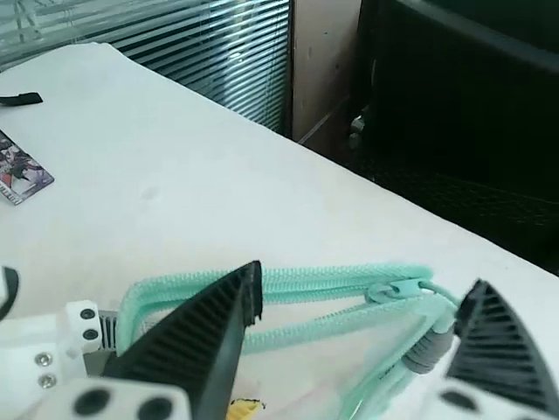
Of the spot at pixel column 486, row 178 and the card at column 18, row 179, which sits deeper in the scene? spot at pixel column 486, row 178
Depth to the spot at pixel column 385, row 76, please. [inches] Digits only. 25.1
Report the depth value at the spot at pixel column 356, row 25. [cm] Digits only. 145.3
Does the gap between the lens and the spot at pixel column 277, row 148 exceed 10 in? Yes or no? Yes
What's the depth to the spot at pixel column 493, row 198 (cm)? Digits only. 66.1
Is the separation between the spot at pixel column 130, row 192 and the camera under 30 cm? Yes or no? No
